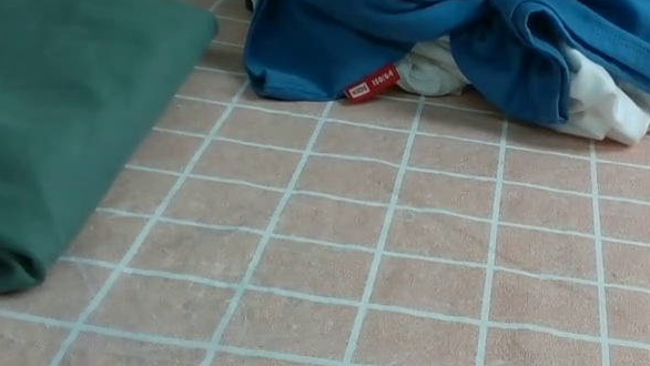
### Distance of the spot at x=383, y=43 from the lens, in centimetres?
54.2 centimetres

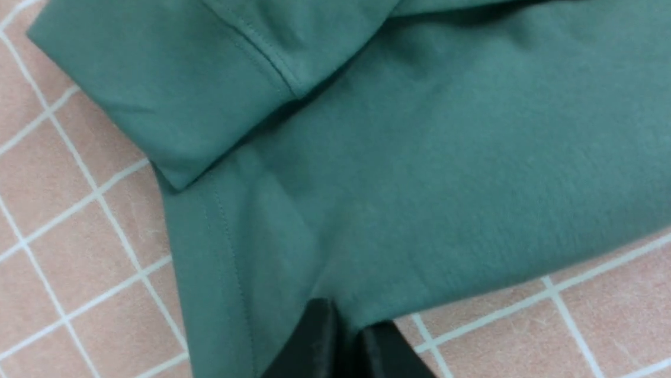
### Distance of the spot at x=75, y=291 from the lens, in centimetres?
23.8 centimetres

